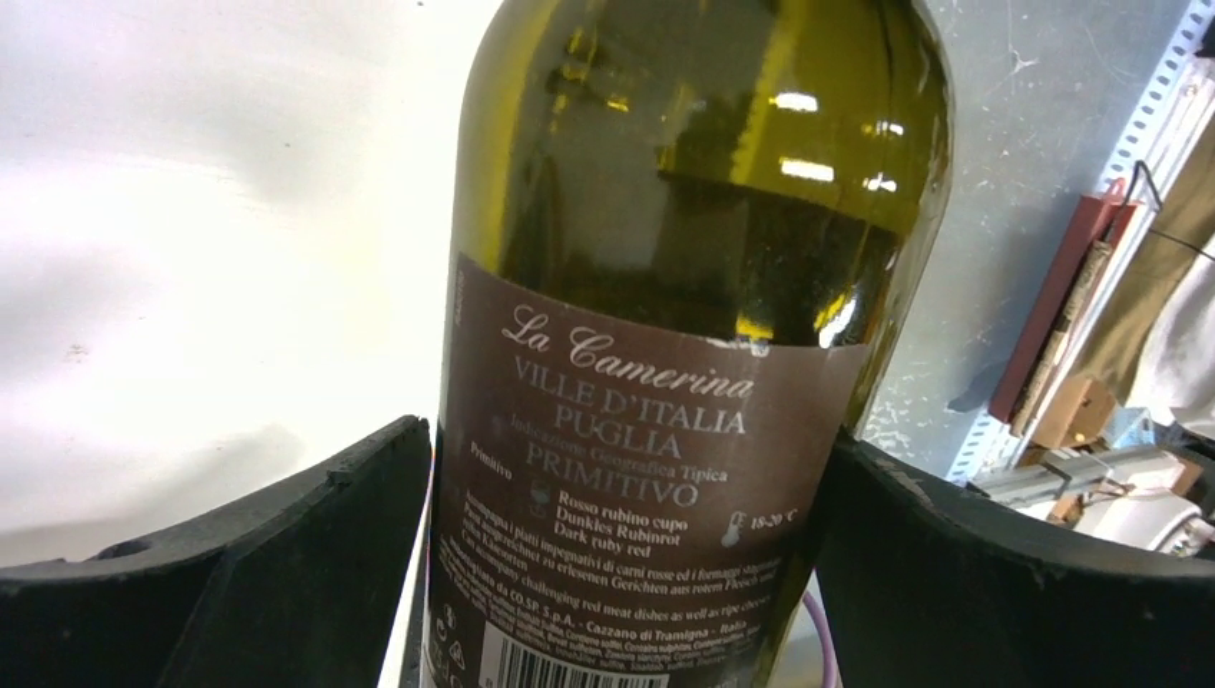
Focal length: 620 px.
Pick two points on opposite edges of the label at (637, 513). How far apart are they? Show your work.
True span ≈ 5.5 cm
Edges: (439, 469), (794, 549)
Span in the image = √((794 - 439)² + (549 - 469)²) = 364 px
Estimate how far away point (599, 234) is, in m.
0.072
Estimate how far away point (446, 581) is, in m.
0.097
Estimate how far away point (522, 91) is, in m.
0.082
